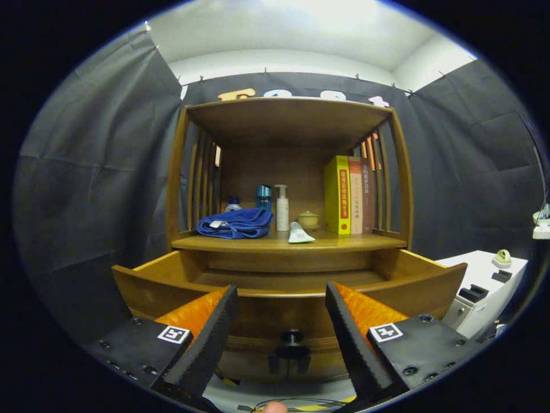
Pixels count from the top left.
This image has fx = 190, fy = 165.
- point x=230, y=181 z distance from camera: 73 centimeters.
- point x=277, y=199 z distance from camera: 68 centimeters.
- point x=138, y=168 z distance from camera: 87 centimeters.
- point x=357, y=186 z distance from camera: 53 centimeters.
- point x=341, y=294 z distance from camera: 12 centimeters.
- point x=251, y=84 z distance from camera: 115 centimeters.
